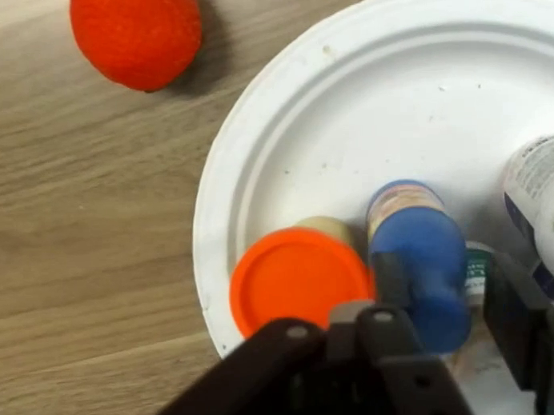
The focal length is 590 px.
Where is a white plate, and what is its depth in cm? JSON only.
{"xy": [463, 8], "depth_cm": 21.0}
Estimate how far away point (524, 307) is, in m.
0.138
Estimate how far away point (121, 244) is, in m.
0.266
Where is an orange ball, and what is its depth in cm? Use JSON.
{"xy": [134, 26], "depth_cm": 19.8}
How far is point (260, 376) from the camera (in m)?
0.105
